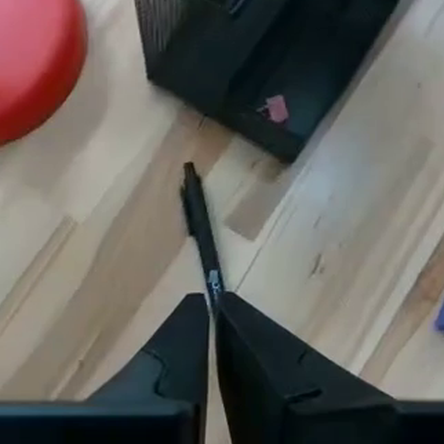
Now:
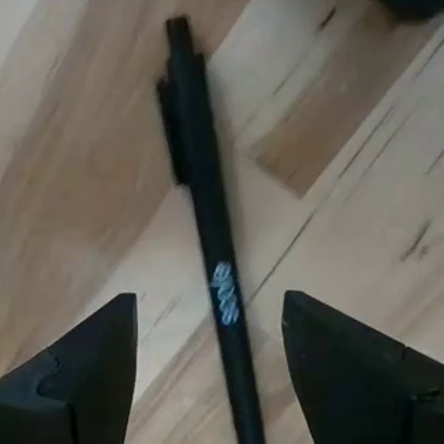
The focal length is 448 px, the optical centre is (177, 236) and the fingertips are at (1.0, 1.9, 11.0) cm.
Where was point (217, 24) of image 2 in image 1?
[206, 166]
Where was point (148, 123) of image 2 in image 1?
[176, 207]
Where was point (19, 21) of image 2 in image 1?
[122, 165]
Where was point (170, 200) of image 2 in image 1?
[187, 243]
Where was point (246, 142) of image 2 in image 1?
[222, 216]
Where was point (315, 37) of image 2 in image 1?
[249, 172]
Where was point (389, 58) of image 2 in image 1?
[283, 179]
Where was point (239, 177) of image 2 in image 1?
[220, 232]
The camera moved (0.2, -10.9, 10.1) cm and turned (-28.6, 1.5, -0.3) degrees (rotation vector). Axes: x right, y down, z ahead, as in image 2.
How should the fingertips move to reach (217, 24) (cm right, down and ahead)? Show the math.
In image 1: (206, 166)
Lens distortion: small
Corrected for the turn = (206, 166) rotated by (28.6, -1.5, 0.3) degrees = (201, -107)
Disparity in y = -107 - 24 = -131 px
Pixels from centre = -107 - 236 = -343 px
Depth = (focal length · move down - pixels from centre · move ahead) / disparity = (448 · (-10.9) - (-343) · 10.1) / (-131) = (-4883.2 - (-3464.3)) / (-131) = -1418.9 / (-131) = 10.8 cm
Right of the camera = (x - centre x) · depth / focal length = (217 - 177) · 10.8 / 448 = 1.0 cm
Down from the camera = (y - centre y) · depth / focal length = (24 - 236) · 10.8 / 448 = -5.1 cm
Offset = (right, down, depth) - fingertips = (1.0, -5.1, 10.8) - (1.0, 1.9, 11.0) = (0.0, -7.0, -0.2) cm
If I closed now, would that point be between the fingertips? no
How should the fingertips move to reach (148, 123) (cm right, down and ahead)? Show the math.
In image 1: (176, 207)
Lens distortion: small
Corrected for the turn = (176, 207) rotated by (28.6, -1.5, 0.3) degrees = (164, -47)
Disparity in y = -47 - 123 = -170 px
Pixels from centre = -47 - 236 = -283 px
Depth = (focal length · move down - pixels from centre · move ahead) / disparity = (448 · (-10.9) - (-283) · 10.1) / (-170) = (-4883.2 - (-2858.3)) / (-170) = -2024.9 / (-170) = 11.9 cm
Right of the camera = (x - centre x) · depth / focal length = (148 - 177) · 11.9 / 448 = -0.8 cm
Down from the camera = (y - centre y) · depth / focal length = (123 - 236) · 11.9 / 448 = -3.0 cm
Offset = (right, down, depth) - fingertips = (-0.8, -3.0, 11.9) - (1.0, 1.9, 11.0) = (-1.8, -4.9, 0.9) cm
If I closed now, would that point be between the fingertips? no
